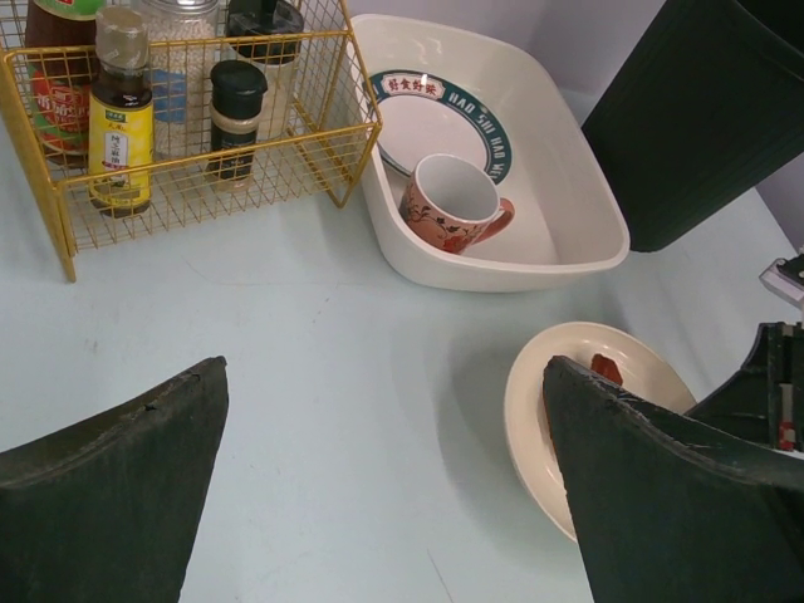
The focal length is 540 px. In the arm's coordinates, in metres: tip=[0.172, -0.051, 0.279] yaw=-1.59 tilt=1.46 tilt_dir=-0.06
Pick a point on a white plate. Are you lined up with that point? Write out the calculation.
White plate: at (577, 339)
Spot straight below the gripper: (261, 540)
Offset right in the picture ≈ 0.261 m
Offset up in the picture ≈ 0.178 m
Picture right, in the arm's axes = (cos(yaw), sin(yaw)) = (cos(-1.59), sin(-1.59)) = (-0.019, -1.000)
Picture up, in the arm's axes = (-sin(yaw), cos(yaw)) = (1.000, -0.019)
Move = offset right · picture right + offset up · picture up = 0.261 · (-0.019, -1.000) + 0.178 · (1.000, -0.019) = (0.173, -0.264) m
Target = tip + move = (0.172, -0.051) + (0.173, -0.264) = (0.345, -0.315) m
Length of the move = √(0.173² + (-0.264)²) = 0.316 m
Lined up (within 0.02 m)? 0.316 ≥ 0.02, so no
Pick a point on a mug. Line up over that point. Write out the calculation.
Mug: at (474, 214)
Spot straight below the gripper: (261, 540)
Offset right in the picture ≈ 0.146 m
Offset up in the picture ≈ 0.268 m
Picture right, in the arm's axes = (cos(yaw), sin(yaw)) = (cos(-1.59), sin(-1.59)) = (-0.019, -1.000)
Picture up, in the arm's axes = (-sin(yaw), cos(yaw)) = (1.000, -0.019)
Move = offset right · picture right + offset up · picture up = 0.146 · (-0.019, -1.000) + 0.268 · (1.000, -0.019) = (0.265, -0.151) m
Target = tip + move = (0.172, -0.051) + (0.265, -0.151) = (0.437, -0.202) m
Length of the move = √(0.265² + (-0.151)²) = 0.305 m
Lined up already (within 0.02 m)? 0.305 ≥ 0.02, so no
